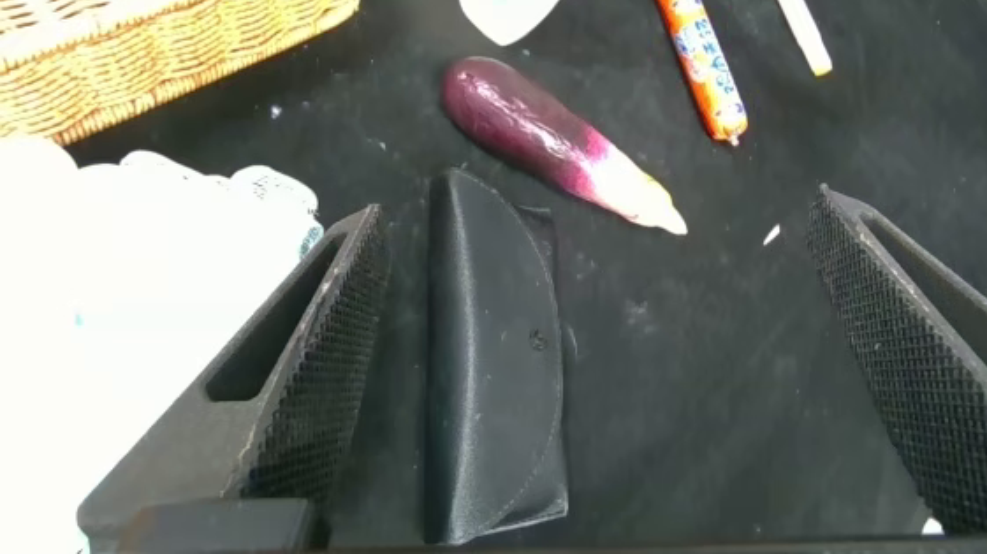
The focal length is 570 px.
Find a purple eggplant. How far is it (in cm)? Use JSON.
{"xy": [505, 113], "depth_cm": 31.4}
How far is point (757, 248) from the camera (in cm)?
38.4
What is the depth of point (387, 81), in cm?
33.0
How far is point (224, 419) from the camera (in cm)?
7.2
